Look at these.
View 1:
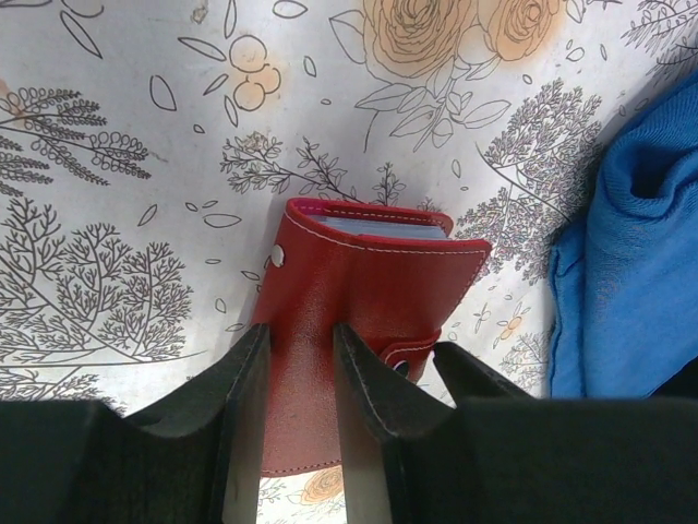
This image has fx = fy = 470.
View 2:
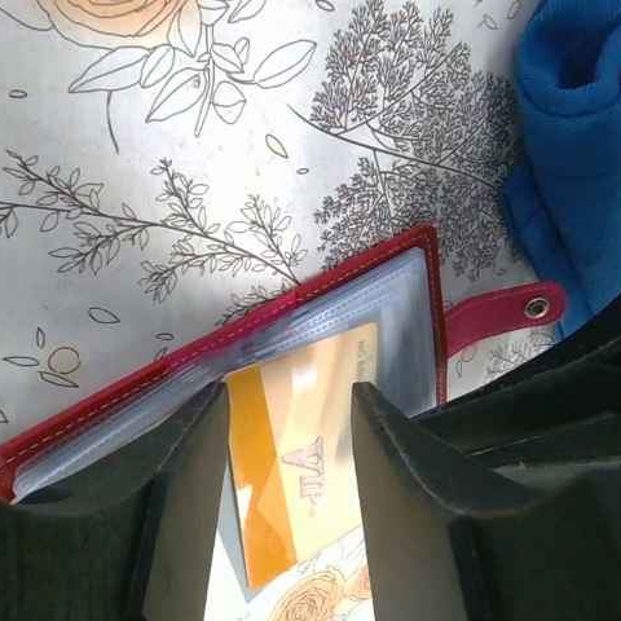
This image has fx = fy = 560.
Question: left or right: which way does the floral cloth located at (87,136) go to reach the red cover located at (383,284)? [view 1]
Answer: Right

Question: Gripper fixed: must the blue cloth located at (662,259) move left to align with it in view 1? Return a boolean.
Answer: True

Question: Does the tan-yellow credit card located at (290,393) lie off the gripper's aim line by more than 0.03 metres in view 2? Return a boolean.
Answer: False

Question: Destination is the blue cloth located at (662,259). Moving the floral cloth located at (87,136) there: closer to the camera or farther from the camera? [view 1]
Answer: Farther

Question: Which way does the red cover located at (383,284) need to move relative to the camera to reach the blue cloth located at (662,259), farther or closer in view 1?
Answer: Farther

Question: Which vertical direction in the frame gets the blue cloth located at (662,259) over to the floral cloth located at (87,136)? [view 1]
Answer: Up

